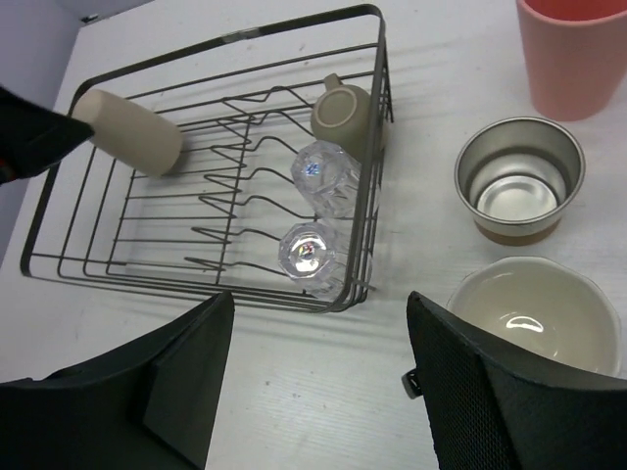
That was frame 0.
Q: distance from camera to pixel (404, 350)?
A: 32.9 cm
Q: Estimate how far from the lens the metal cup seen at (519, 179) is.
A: 31.9 cm
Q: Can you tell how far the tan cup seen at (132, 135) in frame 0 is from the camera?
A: 44.0 cm
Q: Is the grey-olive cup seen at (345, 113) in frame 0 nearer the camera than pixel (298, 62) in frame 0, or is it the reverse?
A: the grey-olive cup seen at (345, 113) in frame 0
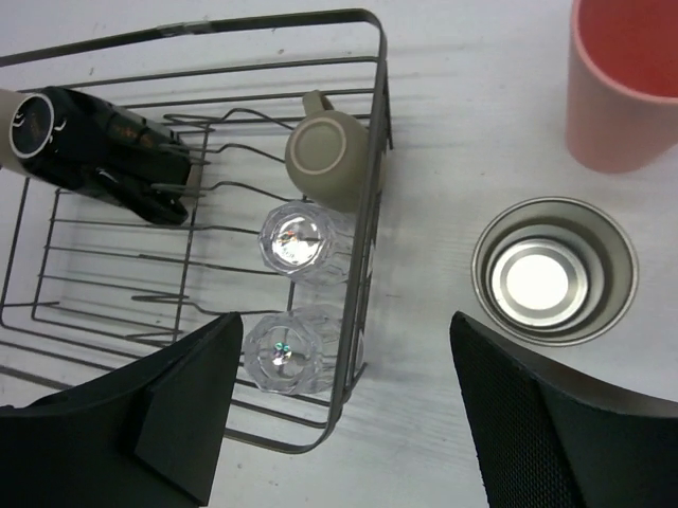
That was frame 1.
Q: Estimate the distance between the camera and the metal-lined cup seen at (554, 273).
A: 27.8 cm
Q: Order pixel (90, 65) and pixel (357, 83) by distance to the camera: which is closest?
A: pixel (357, 83)
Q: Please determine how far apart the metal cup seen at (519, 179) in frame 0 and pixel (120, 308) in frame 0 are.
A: 48.6 cm
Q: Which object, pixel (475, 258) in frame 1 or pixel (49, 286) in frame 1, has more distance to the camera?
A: pixel (49, 286) in frame 1
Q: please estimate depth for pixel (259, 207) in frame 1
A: 36.5 cm
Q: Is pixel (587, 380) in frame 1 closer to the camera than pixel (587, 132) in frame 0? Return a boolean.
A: true
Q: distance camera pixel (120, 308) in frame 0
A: 50.0 cm
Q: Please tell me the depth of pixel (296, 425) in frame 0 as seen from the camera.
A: 35.5 cm
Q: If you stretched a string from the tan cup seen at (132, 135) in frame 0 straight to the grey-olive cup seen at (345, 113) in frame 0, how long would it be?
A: 26.5 cm
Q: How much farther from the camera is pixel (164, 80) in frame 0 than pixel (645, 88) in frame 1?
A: 31.3 cm
